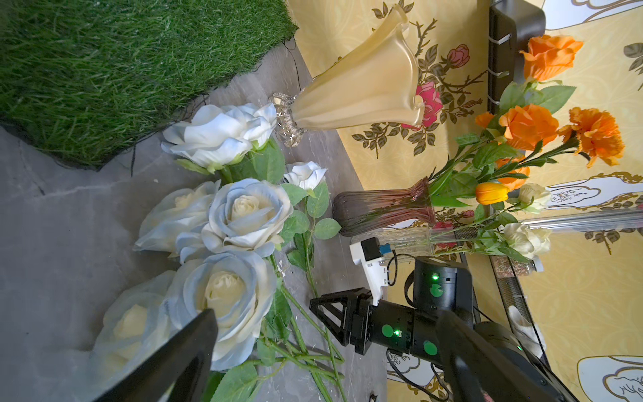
**If someone behind the camera can't find the cream-amber vase, should I say check to the right or left of the flower at (550,56)?**
Left.

**Wedging a spacer between the cream-amber vase and the flower at (550,56), should it be placed just right or left of the cream-amber vase in the image?**
Right.

